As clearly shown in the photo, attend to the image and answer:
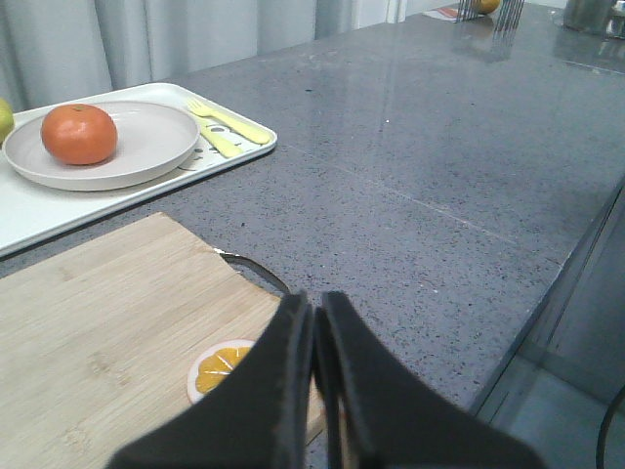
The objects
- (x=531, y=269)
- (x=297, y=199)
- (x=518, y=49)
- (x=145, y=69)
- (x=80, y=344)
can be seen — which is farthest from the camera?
(x=518, y=49)

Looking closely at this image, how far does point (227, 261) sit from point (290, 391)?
33.3 centimetres

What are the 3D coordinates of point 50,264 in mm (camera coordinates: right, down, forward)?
(-201, 39, 368)

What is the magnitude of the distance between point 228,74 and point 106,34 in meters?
0.19

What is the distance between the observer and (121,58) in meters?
0.72

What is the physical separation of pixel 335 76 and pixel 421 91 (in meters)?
0.15

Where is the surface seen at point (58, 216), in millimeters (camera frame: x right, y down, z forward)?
(-232, 3, 440)

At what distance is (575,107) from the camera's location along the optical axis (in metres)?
0.74

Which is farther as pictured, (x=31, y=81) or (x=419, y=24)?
(x=419, y=24)

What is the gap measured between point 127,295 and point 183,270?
44 millimetres

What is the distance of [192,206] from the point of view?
471mm

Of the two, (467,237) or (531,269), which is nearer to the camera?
(531,269)

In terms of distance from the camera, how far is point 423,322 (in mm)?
357

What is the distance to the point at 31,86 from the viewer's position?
2.174 ft

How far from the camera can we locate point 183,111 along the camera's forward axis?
1.930 ft

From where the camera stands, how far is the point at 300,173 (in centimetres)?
53.5

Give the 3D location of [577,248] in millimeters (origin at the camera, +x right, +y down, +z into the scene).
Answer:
(249, 34, 455)

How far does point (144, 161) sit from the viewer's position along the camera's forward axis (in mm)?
532

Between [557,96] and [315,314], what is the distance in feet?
2.62

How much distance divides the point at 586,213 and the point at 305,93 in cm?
43.0

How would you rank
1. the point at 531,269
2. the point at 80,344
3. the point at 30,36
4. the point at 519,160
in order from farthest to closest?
the point at 30,36, the point at 519,160, the point at 531,269, the point at 80,344

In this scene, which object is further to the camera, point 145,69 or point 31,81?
point 145,69

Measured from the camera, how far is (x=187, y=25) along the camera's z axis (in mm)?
807
